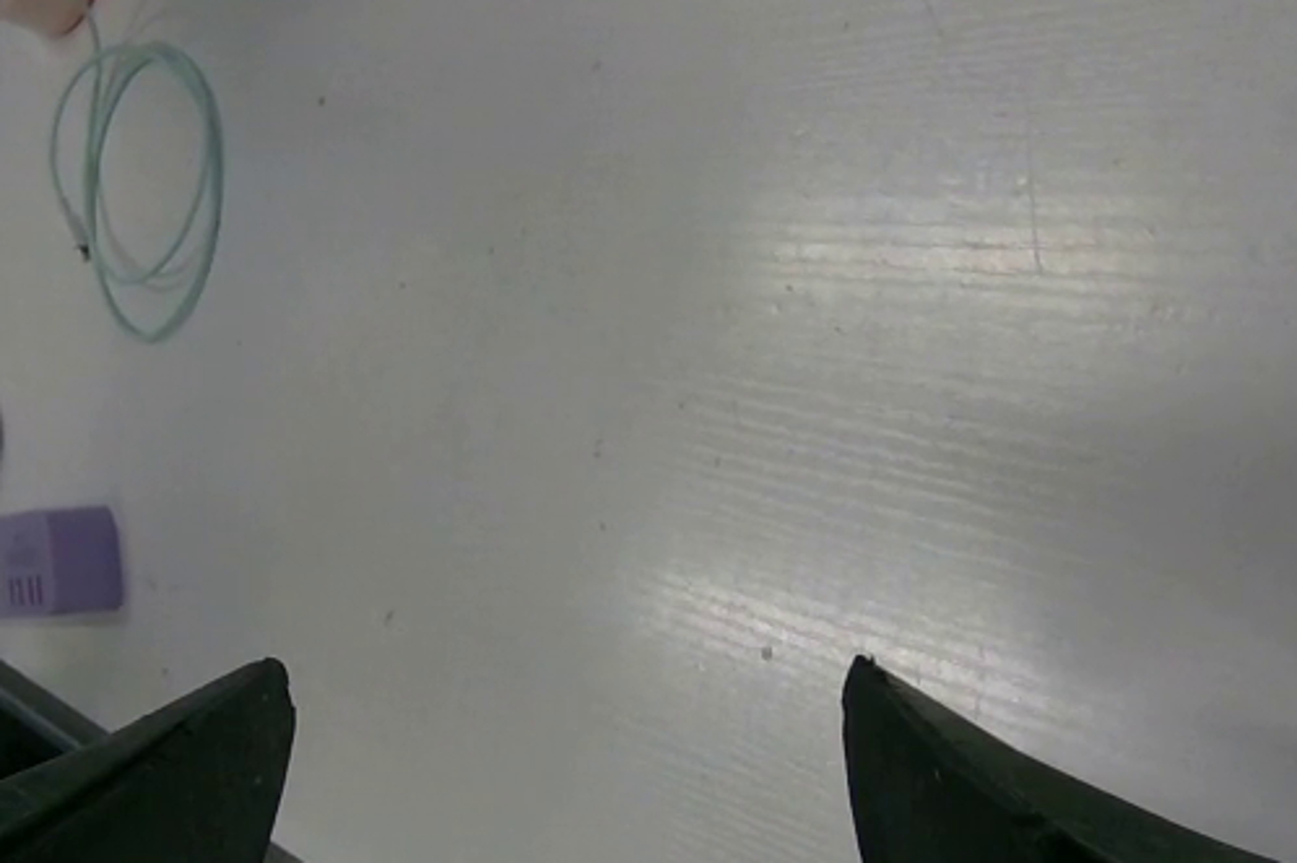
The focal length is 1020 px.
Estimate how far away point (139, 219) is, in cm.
43.6
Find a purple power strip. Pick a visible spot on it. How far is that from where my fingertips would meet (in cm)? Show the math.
Where the fingertips would meet: pixel (560, 685), depth ≈ 14.9 cm
Purple power strip: pixel (48, 562), depth ≈ 45.1 cm
Forward = object depth - fingertip depth = 45.1 - 14.9 = 30.2 cm
Right of the fingertips ≈ -23.9 cm
Down from the fingertips ≈ -1.7 cm
Total distance = √(forward² + right² + down²) = √(30.2² + (-23.9)² + (-1.7)²) = 38.6 cm
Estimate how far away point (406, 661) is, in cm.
34.6
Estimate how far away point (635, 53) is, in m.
0.267
